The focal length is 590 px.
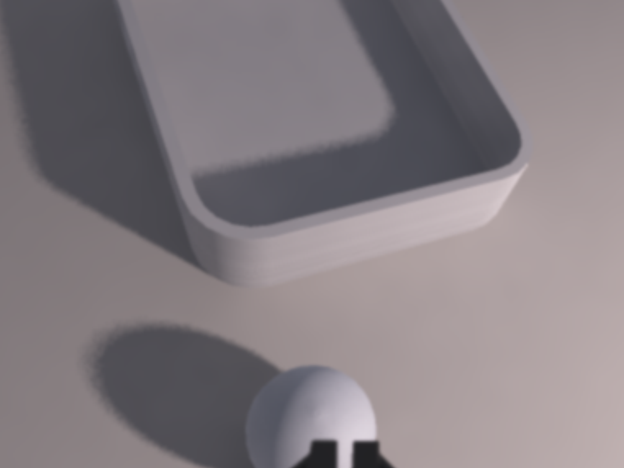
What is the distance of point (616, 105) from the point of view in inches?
12.51

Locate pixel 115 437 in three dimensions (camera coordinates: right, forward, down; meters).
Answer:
(-0.067, 0.210, 0.071)

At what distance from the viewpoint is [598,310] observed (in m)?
0.250

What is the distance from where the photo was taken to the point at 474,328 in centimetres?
24.1

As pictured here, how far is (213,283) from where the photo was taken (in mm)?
243

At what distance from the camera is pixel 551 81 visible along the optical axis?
323 mm

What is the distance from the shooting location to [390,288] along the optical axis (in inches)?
9.76

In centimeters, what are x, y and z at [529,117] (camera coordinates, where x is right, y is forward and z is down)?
(11.6, 30.7, -6.0)

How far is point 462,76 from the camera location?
0.933 feet

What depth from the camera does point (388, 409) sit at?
8.67 inches
